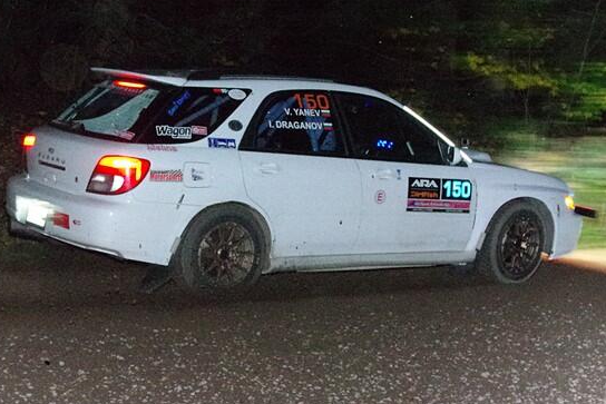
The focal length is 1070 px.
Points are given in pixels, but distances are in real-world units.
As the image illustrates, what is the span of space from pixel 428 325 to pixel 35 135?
3.29 metres

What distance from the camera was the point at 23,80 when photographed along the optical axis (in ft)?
57.8

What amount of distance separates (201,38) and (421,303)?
33.0 feet

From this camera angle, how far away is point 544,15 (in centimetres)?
1434

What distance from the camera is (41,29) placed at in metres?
16.4

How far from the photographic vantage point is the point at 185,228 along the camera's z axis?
25.1 feet

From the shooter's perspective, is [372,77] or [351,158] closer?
[351,158]

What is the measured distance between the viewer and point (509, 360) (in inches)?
270

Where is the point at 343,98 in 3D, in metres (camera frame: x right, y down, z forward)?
(0.32, -0.82, 8.47)

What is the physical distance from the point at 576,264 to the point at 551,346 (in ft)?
10.7

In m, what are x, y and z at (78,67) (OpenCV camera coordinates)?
(-3.47, -2.08, 16.50)

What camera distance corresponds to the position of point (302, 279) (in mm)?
8876

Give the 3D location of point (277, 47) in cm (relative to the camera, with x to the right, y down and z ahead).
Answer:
(-45, -276, 1911)

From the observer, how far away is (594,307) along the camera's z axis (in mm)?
8402

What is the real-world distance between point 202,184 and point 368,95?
1.76 meters

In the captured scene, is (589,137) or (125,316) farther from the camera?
(589,137)

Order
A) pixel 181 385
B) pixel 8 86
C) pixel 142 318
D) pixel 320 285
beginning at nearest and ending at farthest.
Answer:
1. pixel 181 385
2. pixel 142 318
3. pixel 320 285
4. pixel 8 86

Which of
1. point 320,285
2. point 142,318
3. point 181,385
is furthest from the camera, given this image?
point 320,285

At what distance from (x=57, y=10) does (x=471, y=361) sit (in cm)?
1115

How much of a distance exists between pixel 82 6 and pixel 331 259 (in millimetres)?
8633

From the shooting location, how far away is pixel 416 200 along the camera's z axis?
8.59 m

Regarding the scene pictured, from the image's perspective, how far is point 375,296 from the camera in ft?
27.5

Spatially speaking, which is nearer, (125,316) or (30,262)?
(125,316)
